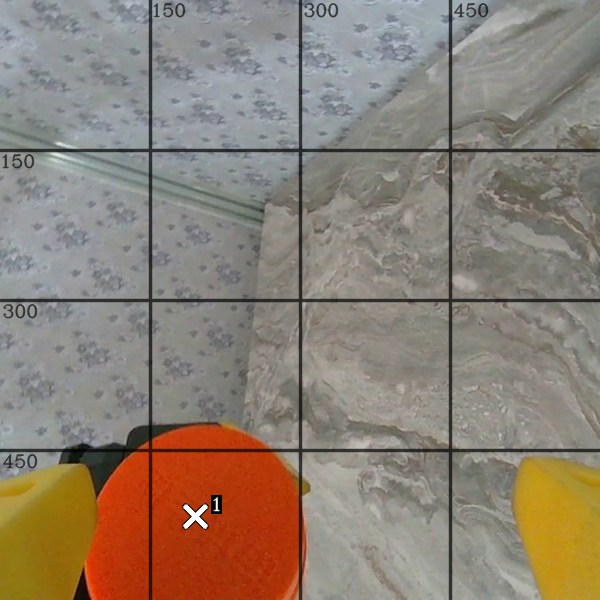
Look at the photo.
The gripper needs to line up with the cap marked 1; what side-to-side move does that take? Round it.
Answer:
3 cm left.
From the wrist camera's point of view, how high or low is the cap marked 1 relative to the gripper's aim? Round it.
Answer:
3 cm down.
